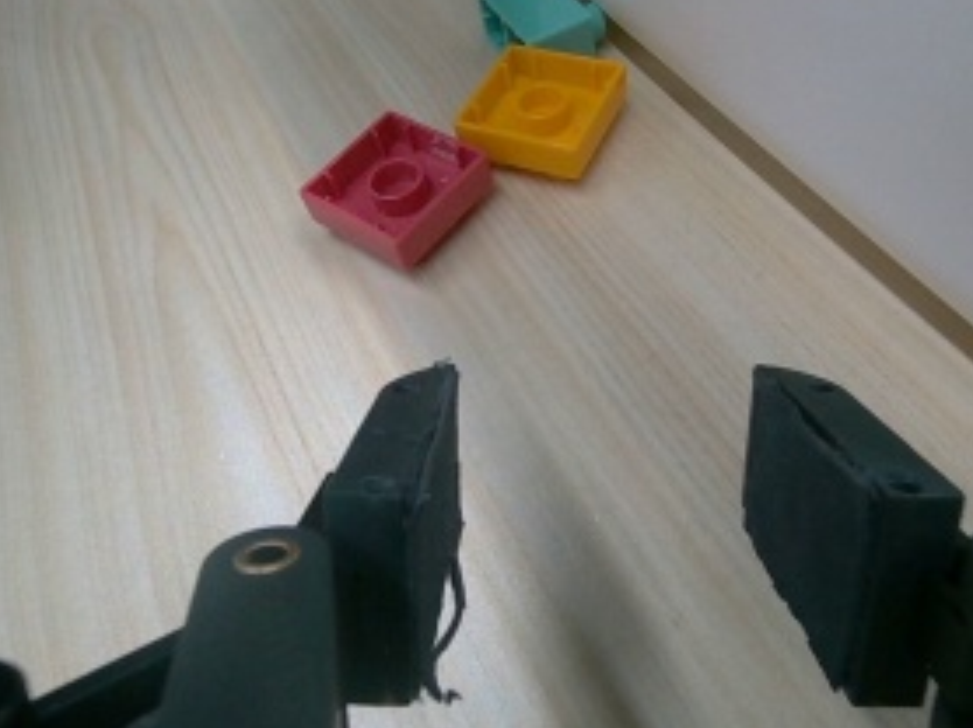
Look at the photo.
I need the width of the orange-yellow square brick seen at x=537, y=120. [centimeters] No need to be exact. 3 cm
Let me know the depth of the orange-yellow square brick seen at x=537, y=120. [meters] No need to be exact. 0.18 m
